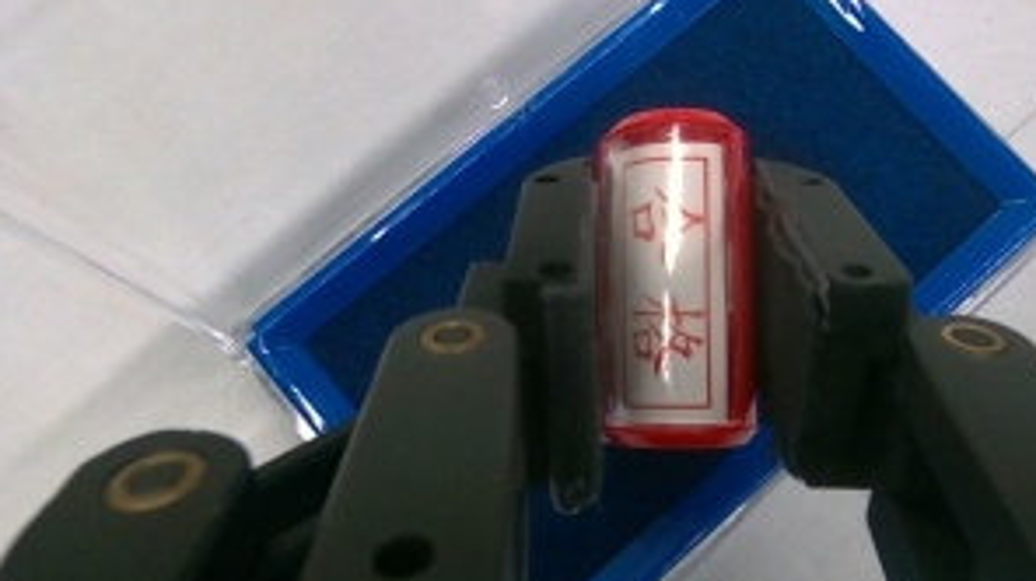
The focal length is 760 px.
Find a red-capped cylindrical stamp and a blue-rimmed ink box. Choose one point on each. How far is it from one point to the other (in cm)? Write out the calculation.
Red-capped cylindrical stamp: at (673, 169), depth: about 10.4 cm
Blue-rimmed ink box: at (757, 43), depth: about 14.8 cm
Difference in the image plane: about 3.7 cm
Depth difference = 14.8 - 10.4 = 4.4 cm
Straight-line distance = sqrt(difference in the image plane^2 + depth difference^2) = sqrt(3.7^2 + 4.4^2) = 5.7 cm
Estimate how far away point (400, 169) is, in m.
0.158
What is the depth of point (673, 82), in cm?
14.7
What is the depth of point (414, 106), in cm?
16.1
